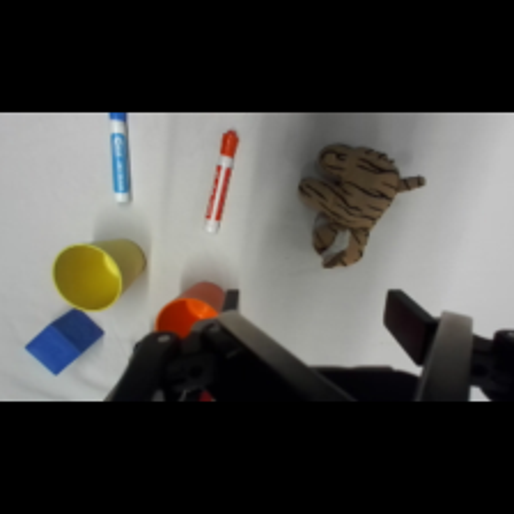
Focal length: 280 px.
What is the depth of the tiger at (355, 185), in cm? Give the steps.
Physical size ≈ 11.2 cm
Edge pixels: (313, 235), (383, 154)
Size in the image = √((383 − 313)² + (235 − 154)²) = 107 px
Depth = focal length × physical size ÷ size in the image = 280 × 11.2 ÷ 107 = 29.3 cm
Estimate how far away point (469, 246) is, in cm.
35.0
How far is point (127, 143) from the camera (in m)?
0.340
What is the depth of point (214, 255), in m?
0.373
